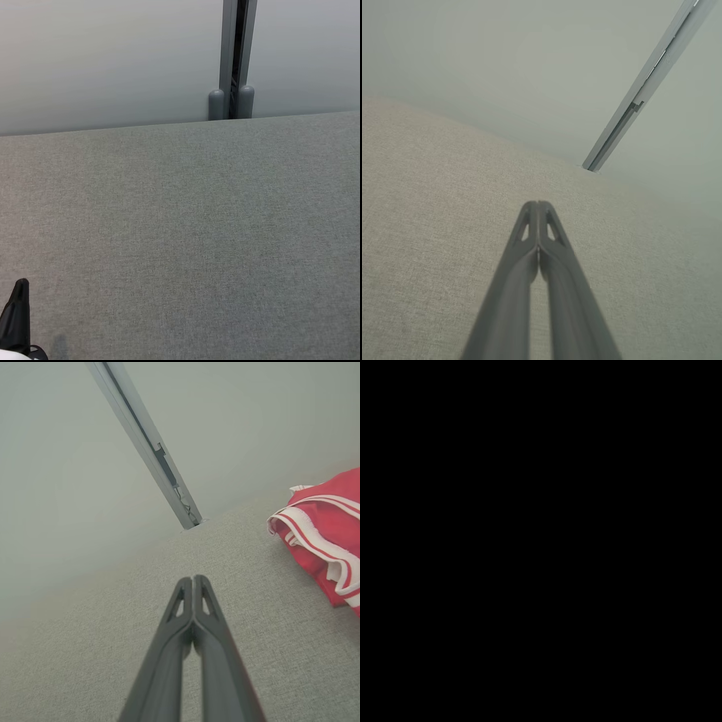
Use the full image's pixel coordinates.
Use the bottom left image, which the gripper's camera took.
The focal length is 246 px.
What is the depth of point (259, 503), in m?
0.432
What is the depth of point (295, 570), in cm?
27.5
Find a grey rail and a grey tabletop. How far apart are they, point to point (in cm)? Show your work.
Grey rail: at (145, 442), depth ~ 68.5 cm
Grey tabletop: at (284, 649), depth ~ 21.6 cm
Gap in the image plane ~ 45.7 cm
Depth gap = 68.5 - 21.6 = 46.9 cm
Distance = sqrt(gap in the image plane**2 + depth gap**2) = sqrt(45.7**2 + 46.9**2) = 65.5 cm
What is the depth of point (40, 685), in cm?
33.3
